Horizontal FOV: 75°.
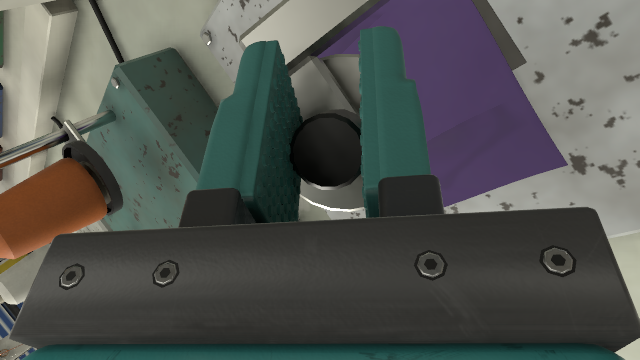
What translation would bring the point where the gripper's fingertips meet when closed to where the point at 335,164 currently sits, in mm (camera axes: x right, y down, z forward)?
(2, 25, -13)

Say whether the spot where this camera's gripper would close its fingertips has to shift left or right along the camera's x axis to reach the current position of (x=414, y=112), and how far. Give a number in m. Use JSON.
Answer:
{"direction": "right", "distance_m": 0.018}

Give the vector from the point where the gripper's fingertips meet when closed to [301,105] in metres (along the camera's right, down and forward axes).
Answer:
(-0.009, 0.003, 0.017)

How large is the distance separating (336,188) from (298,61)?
0.172 ft

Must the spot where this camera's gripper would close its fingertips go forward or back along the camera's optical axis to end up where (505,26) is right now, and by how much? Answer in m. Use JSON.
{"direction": "forward", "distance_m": 0.117}

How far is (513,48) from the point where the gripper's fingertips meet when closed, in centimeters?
17.2

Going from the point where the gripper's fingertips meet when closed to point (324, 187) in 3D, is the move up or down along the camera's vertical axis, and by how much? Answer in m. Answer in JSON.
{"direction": "down", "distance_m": 0.031}

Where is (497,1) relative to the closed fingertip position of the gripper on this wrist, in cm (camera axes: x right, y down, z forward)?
(10.0, -7.5, 11.3)

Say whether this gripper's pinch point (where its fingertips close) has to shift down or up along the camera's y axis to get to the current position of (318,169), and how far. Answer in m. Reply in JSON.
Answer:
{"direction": "down", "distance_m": 0.026}

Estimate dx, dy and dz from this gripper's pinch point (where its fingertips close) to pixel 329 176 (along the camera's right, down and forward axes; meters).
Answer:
(0.000, 0.028, -0.012)

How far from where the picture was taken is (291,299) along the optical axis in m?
0.063

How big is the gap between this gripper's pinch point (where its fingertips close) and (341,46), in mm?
203

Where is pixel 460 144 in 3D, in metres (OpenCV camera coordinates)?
(0.101, -0.026, 0.298)

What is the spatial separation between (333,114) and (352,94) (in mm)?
47

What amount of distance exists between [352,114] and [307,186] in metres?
0.045

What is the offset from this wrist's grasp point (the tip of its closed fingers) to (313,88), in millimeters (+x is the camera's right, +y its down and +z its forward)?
(-5, -3, 16)

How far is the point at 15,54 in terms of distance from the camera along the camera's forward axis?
0.774m

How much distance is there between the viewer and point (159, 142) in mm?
446

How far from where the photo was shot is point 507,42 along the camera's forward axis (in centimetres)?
24.8

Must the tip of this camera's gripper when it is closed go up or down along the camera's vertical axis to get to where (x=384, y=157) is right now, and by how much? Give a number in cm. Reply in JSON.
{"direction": "down", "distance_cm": 2.5}
